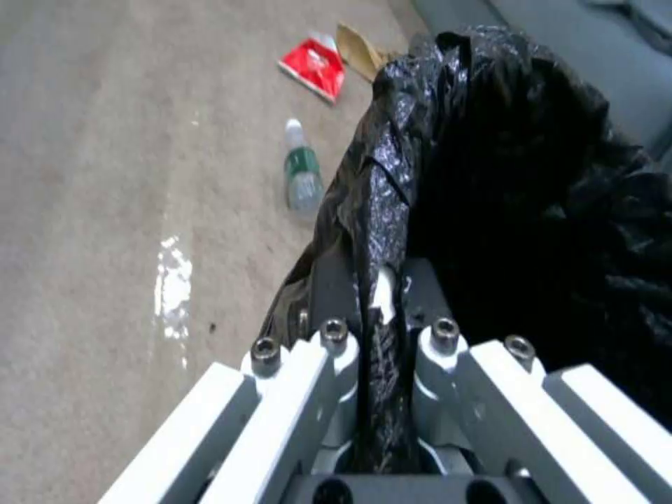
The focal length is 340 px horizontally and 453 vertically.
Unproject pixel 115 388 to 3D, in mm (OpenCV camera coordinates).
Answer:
(-252, 119, 387)

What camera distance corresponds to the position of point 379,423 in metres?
0.093

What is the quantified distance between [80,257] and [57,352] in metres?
0.107

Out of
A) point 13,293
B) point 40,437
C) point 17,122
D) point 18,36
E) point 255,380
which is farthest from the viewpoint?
point 18,36

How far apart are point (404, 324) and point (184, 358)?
1.304 feet

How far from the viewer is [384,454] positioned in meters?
0.092

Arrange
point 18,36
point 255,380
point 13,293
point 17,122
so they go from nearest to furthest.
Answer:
point 255,380 → point 13,293 → point 17,122 → point 18,36

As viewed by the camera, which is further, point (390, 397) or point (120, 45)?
point (120, 45)

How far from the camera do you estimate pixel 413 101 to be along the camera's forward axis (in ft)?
0.440

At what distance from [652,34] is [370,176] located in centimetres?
72.0

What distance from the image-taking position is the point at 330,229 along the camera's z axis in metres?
0.138

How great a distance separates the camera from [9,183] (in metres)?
0.487

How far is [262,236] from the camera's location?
55.3 centimetres

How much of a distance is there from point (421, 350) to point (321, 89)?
29.92 inches

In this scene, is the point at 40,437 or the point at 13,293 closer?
the point at 40,437

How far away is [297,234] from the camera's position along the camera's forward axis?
0.575 metres

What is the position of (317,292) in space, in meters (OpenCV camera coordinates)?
(-0.006, 0.010, 0.106)

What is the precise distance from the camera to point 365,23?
3.660 feet

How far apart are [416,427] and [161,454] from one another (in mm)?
64

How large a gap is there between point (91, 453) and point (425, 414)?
40.0cm

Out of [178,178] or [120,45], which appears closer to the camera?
[178,178]

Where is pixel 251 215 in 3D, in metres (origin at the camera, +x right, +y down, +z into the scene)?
(-0.140, -0.043, 0.571)

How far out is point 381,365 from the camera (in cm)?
9.6
